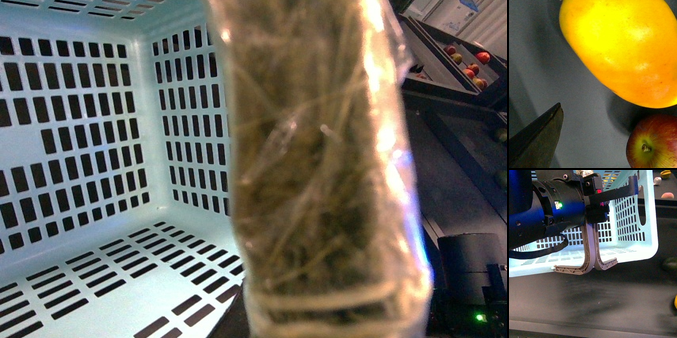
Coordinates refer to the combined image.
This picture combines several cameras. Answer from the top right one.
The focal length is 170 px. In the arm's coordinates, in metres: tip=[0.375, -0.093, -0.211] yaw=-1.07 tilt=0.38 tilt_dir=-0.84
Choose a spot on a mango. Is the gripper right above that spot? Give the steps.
Mango: at (626, 38)
Where the gripper would land: (621, 99)
Offset right in the image ≈ -0.002 m
Offset up in the image ≈ 0.042 m
Image right, in the arm's axes = (cos(yaw), sin(yaw)) = (cos(-1.07), sin(-1.07)) = (0.480, -0.877)
Image up, in the arm's axes = (-sin(yaw), cos(yaw)) = (0.877, 0.480)
Move = offset right × image right + offset up × image up = -0.002 × (0.480, -0.877) + 0.042 × (0.877, 0.480) = (0.036, 0.022) m
Target = tip + move = (0.375, -0.093) + (0.036, 0.022) = (0.411, -0.071) m
Length of the move = √(0.036² + 0.022²) = 0.042 m
Lined up (within 0.02 m)? 0.042 ≥ 0.02, so no
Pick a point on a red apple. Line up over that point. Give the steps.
Red apple: at (665, 143)
Where the gripper would land: (621, 99)
Offset right in the image ≈ 0.038 m
Offset up in the image ≈ -0.047 m
Image right, in the arm's axes = (cos(yaw), sin(yaw)) = (cos(-1.07), sin(-1.07)) = (0.480, -0.877)
Image up, in the arm's axes = (-sin(yaw), cos(yaw)) = (0.877, 0.480)
Move = offset right × image right + offset up × image up = 0.038 × (0.480, -0.877) + (-0.047) × (0.877, 0.480) = (-0.023, -0.056) m
Target = tip + move = (0.375, -0.093) + (-0.023, -0.056) = (0.352, -0.149) m
Length of the move = √((-0.023)² + (-0.056)²) = 0.061 m
Lined up before moving (within 0.02 m)? 0.061 ≥ 0.02, so no
